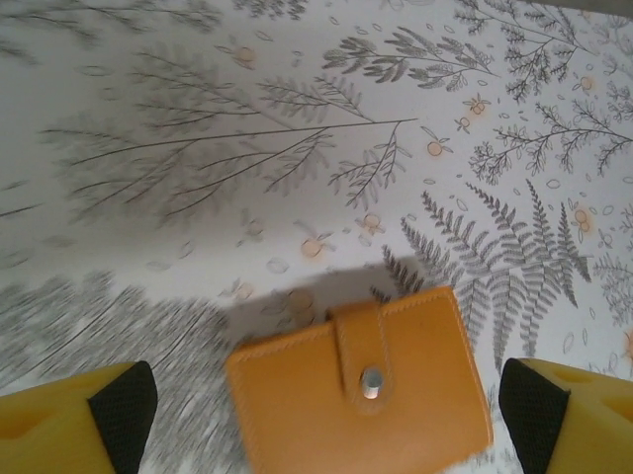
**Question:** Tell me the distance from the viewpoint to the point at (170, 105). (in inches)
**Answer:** From where the picture was taken, the point at (170, 105) is about 6.6 inches away.

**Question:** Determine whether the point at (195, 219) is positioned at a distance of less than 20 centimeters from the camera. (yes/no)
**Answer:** Yes.

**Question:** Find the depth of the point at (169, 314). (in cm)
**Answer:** The range from the camera to the point at (169, 314) is 15.3 centimeters.

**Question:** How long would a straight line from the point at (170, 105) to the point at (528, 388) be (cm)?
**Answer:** The distance of the point at (170, 105) from the point at (528, 388) is about 16.5 centimeters.

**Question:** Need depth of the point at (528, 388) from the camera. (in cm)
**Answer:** In camera coordinates, the point at (528, 388) has a depth of 8.1 centimeters.

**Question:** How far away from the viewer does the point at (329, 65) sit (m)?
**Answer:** The depth of the point at (329, 65) is 0.194 meters.

